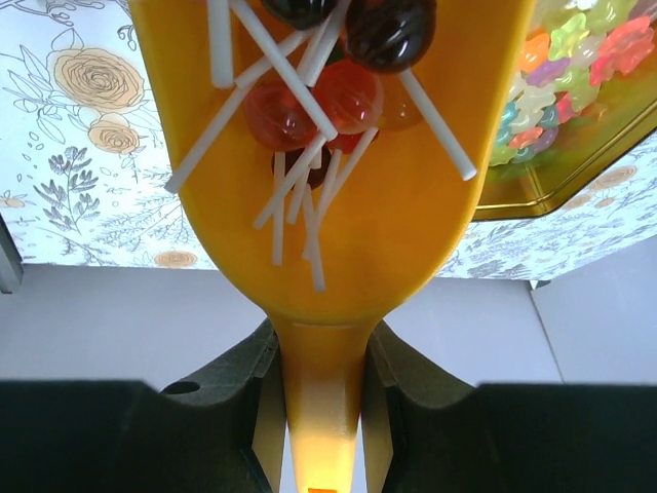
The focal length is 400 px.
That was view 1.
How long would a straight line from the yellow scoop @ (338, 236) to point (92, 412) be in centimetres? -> My estimate is 7.0 cm.
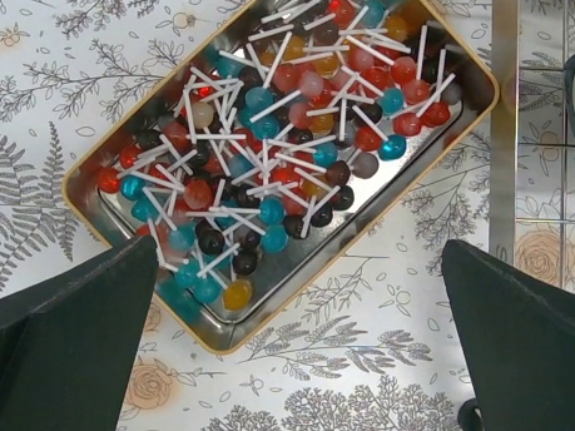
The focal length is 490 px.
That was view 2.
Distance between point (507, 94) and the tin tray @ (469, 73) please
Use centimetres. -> About 3.2 cm.
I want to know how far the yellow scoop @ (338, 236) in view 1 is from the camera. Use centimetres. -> Around 9.7 cm.
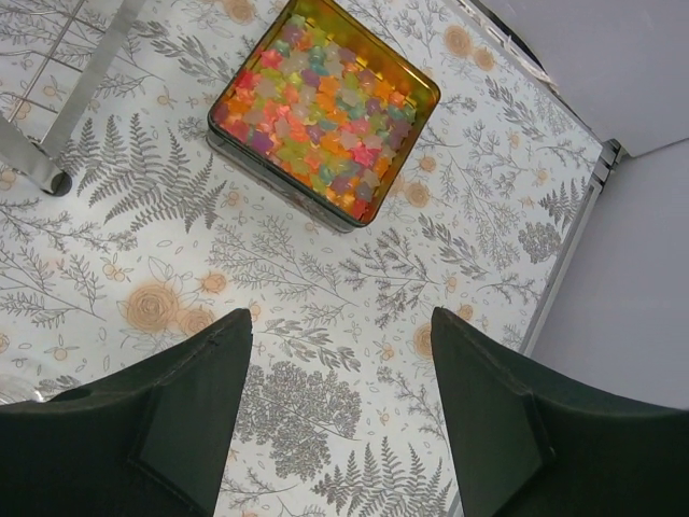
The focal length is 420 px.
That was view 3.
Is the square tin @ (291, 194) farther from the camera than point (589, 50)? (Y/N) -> N
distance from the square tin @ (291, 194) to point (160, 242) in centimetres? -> 12.4 cm or so.
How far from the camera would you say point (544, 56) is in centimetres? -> Somewhere near 55.4 cm.
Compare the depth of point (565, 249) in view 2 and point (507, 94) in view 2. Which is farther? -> That would be point (565, 249) in view 2.
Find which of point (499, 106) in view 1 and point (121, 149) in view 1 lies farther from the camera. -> Looks like point (121, 149) in view 1.
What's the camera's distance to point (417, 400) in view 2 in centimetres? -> Depth: 29.0 cm.
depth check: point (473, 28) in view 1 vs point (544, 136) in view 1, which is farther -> point (544, 136) in view 1
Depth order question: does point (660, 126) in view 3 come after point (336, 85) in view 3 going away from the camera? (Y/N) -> Y
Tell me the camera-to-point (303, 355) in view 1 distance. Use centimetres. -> It's about 9.8 cm away.
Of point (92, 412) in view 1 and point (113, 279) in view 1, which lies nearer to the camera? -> It's point (92, 412) in view 1.
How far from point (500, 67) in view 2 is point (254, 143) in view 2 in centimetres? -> 12.9 cm
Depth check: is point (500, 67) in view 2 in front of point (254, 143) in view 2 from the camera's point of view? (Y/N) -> Y
